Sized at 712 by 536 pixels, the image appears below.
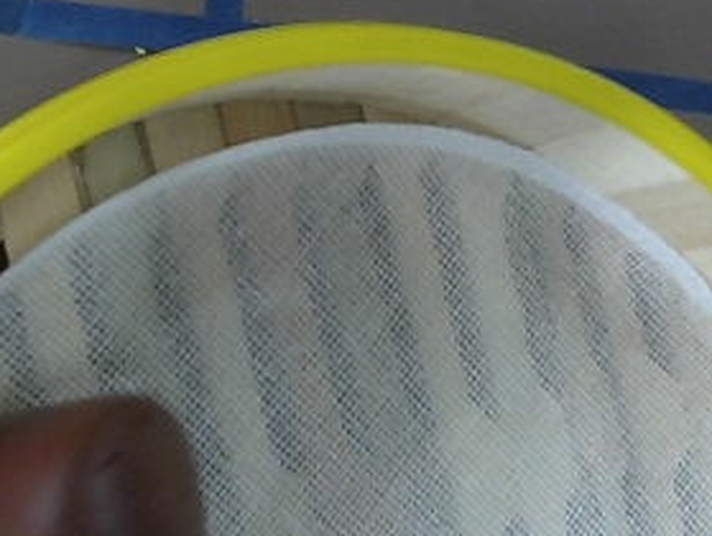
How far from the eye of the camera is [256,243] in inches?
8.15

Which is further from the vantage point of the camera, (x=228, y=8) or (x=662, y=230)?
(x=228, y=8)

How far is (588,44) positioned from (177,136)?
0.18 meters

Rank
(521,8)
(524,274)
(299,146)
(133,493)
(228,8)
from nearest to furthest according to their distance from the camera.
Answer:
(133,493) → (299,146) → (524,274) → (228,8) → (521,8)

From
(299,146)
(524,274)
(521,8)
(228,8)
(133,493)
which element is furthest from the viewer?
(521,8)

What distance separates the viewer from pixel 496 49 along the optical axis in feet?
0.68

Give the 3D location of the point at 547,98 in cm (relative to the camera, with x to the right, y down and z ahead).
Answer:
(3.3, -3.0, 21.0)

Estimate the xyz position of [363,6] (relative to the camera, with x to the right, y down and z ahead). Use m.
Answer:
(0.002, -0.070, 0.317)

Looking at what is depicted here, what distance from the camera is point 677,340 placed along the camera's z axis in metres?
0.24

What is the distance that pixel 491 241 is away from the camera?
0.748ft

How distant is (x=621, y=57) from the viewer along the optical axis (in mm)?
352

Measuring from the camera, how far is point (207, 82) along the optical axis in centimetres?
18.9

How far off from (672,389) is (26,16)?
6.66 inches

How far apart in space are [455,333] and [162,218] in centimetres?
6.2

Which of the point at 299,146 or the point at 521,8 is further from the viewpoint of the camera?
the point at 521,8

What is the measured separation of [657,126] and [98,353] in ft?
0.35

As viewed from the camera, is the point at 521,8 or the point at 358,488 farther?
the point at 521,8

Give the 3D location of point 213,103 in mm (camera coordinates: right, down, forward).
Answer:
(-24, -28, 199)

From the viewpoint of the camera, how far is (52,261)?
0.19 m

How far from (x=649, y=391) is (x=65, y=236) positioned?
0.397ft

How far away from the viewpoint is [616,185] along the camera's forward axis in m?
0.23

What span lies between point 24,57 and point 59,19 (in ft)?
0.04

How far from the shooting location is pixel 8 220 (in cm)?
18.3
